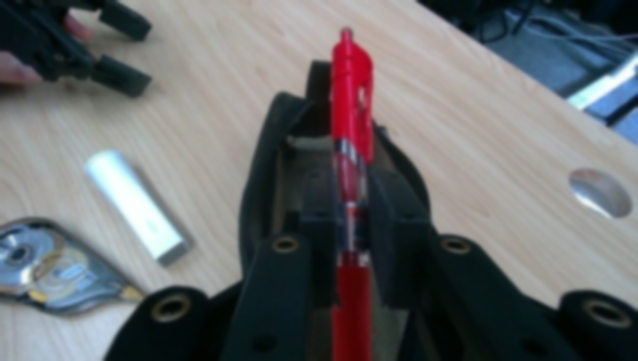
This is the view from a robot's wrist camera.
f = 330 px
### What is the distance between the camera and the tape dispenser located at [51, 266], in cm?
18.6 centimeters.

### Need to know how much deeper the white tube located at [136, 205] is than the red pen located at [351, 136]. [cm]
7.2 centimeters.

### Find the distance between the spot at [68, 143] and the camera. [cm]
25.3 centimeters.

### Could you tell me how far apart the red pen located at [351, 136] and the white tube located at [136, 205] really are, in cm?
15.1 centimeters.

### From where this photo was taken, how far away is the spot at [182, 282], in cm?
20.2 centimeters.

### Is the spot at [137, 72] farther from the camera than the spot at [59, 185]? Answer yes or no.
Yes.

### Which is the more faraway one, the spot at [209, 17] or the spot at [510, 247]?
The spot at [209, 17].

